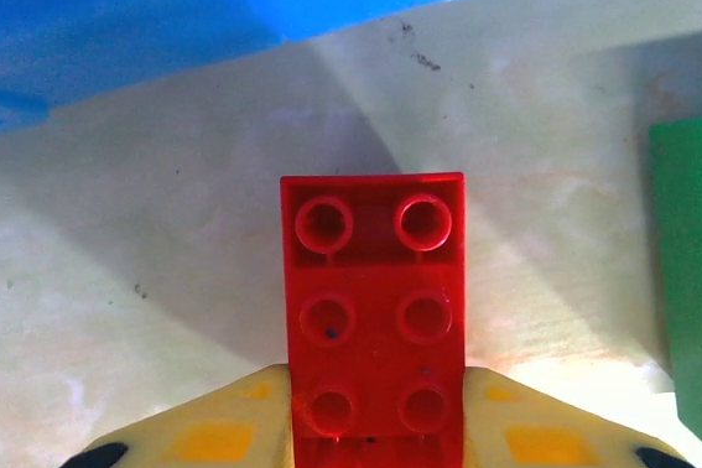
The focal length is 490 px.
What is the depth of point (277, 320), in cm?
10.7
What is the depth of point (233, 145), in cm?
10.3
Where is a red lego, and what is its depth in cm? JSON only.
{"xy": [373, 244], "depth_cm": 8.4}
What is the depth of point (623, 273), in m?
0.10
